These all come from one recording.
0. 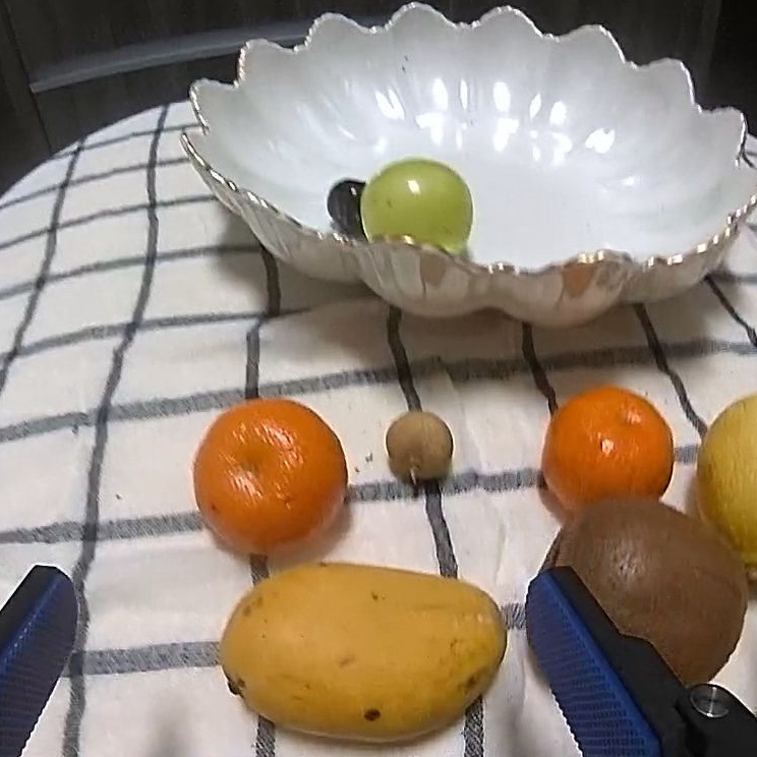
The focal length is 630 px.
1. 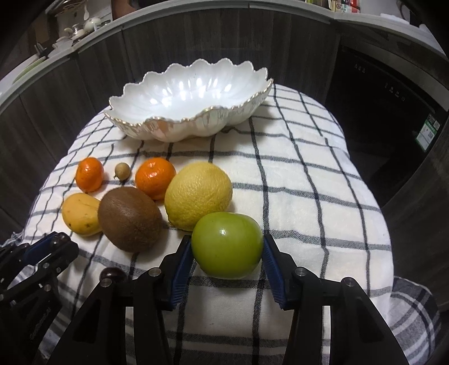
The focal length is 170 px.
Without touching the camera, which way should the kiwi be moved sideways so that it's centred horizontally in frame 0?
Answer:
left
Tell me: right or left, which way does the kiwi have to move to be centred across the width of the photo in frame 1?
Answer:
right
